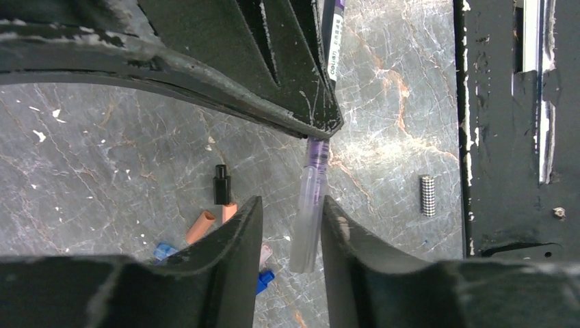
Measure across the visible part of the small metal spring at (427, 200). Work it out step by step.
Physical size ≈ 3.6 cm
Edges: (427, 175), (427, 216)
Apparent size = 216 - 175 = 41 px
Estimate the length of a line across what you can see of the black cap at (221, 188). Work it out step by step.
Physical size ≈ 3.4 cm
Edges: (221, 164), (222, 204)
Apparent size = √((222 - 221)² + (204 - 164)²) = 40 px
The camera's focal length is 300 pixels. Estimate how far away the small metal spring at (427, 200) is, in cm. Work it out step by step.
Depth = focal length · physical size / apparent size = 300 · 3.6 / 41 = 26.3 cm
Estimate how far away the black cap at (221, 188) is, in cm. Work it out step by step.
Depth = focal length · physical size / apparent size = 300 · 3.4 / 40 = 25.5 cm
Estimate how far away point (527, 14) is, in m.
0.23
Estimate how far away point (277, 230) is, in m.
0.27
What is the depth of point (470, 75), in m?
0.24
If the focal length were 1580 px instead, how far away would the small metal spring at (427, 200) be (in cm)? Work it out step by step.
Depth = focal length · physical size / apparent size = 1580 · 3.6 / 41 = 138.7 cm
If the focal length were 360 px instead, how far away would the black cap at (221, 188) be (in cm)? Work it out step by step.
Depth = focal length · physical size / apparent size = 360 · 3.4 / 40 = 30.6 cm
